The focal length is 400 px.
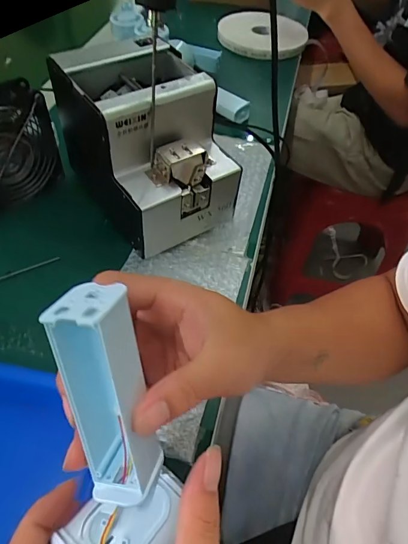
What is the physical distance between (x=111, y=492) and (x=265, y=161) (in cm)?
46.9

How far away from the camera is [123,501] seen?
18.6 centimetres

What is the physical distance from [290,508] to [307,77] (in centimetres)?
131.0

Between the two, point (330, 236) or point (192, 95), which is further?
point (330, 236)

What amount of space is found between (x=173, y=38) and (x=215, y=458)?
701mm

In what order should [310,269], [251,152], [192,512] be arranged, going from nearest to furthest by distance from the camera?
[192,512] → [251,152] → [310,269]

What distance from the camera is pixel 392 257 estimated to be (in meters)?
1.056

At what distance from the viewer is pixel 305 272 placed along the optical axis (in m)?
1.402

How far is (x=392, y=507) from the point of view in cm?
27.8

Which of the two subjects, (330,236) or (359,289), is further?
(330,236)

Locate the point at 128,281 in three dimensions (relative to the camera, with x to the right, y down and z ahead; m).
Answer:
(-0.041, 0.005, 0.215)

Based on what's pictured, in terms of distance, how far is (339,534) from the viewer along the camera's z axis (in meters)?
0.302

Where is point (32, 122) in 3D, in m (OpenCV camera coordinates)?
(-0.187, -0.163, 0.436)

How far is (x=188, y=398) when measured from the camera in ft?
0.622

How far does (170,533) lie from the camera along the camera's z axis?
19.3 centimetres

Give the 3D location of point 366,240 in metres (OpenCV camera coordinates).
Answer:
(0.604, -0.117, 1.491)

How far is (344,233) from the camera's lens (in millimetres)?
1473

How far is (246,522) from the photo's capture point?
423 millimetres

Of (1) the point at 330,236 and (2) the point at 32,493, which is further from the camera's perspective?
(1) the point at 330,236

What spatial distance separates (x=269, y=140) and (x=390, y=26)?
438mm

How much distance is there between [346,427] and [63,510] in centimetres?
37.3

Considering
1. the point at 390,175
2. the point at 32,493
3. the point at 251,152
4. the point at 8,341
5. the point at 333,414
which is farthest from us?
the point at 390,175

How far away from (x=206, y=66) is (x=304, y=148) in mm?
314
